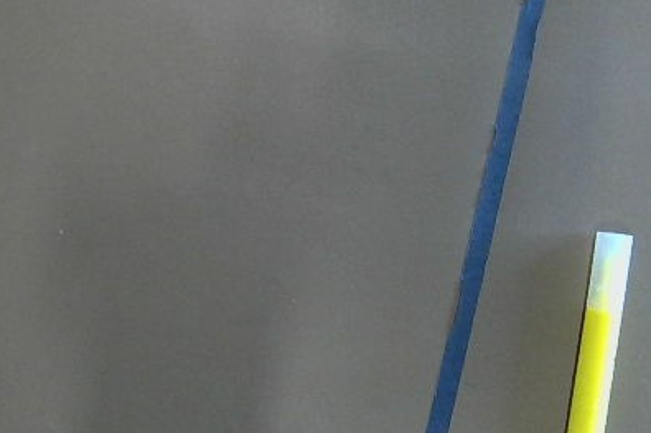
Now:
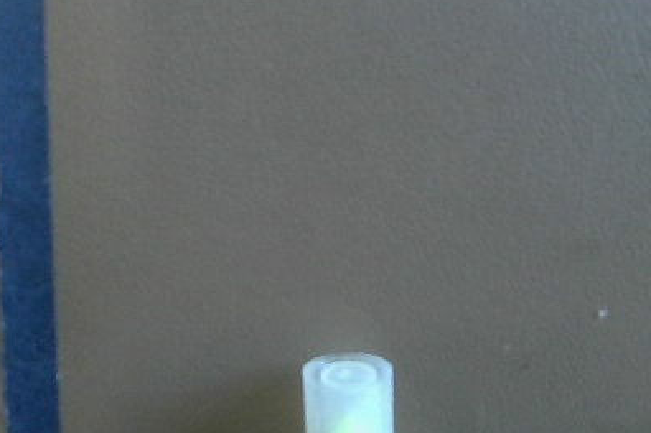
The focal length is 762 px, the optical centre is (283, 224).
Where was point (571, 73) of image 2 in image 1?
out of view
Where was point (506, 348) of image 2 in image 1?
out of view
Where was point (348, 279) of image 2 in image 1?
[616, 204]
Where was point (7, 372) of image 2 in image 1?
[473, 217]
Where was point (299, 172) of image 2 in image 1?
[604, 159]
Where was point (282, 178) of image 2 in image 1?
[597, 160]
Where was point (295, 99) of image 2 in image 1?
[608, 132]
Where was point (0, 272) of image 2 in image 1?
[482, 177]
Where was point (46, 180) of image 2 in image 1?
[509, 145]
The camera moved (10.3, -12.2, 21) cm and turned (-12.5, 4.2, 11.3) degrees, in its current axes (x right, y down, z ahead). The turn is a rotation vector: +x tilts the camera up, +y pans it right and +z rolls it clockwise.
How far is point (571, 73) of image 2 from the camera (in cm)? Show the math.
In image 1: out of view, so can't triangulate
Depth ≈ 12.8 cm
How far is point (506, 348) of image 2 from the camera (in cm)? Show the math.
In image 1: out of view, so can't triangulate
Depth ≈ 13.9 cm
